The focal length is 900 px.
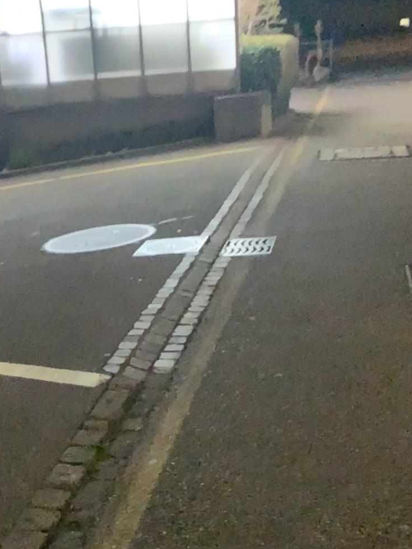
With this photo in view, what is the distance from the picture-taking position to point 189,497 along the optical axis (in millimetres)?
3127

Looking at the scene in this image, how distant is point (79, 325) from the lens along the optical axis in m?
4.91

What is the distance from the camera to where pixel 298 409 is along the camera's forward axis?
3.77 m

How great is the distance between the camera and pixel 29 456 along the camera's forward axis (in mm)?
3500

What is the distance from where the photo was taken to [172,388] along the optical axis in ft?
13.5

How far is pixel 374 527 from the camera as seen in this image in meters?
2.86
